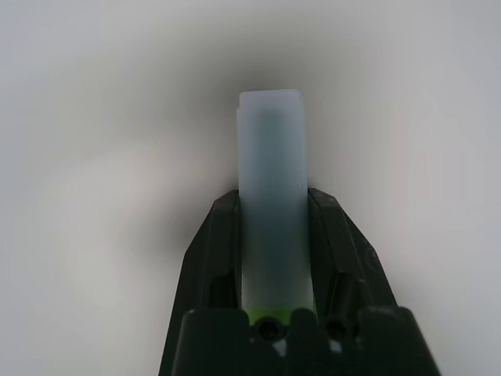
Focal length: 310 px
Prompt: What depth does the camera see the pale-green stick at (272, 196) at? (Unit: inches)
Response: About 4.2 inches from the camera.

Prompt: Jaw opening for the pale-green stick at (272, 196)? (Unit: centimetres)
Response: 2.4 centimetres wide.

